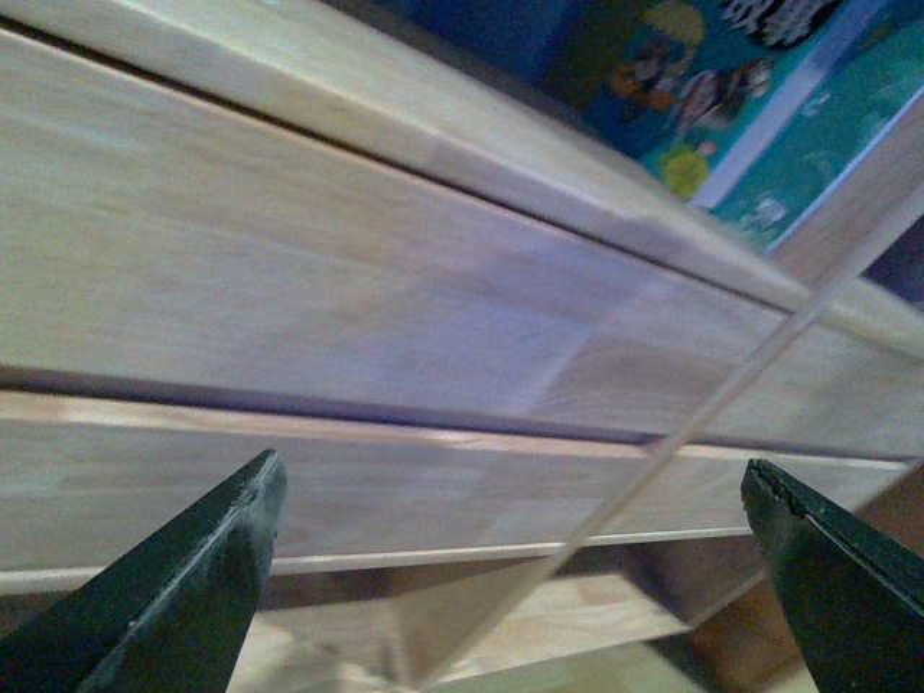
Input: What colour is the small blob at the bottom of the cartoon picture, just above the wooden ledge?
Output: yellow
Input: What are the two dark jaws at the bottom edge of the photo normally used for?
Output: gripping objects
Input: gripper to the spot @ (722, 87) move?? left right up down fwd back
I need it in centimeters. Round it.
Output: Right: 19 cm, up: 3 cm and forward: 39 cm.
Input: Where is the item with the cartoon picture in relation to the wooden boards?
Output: It is above the wooden boards, at the top right.
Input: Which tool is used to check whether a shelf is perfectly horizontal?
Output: a spirit level
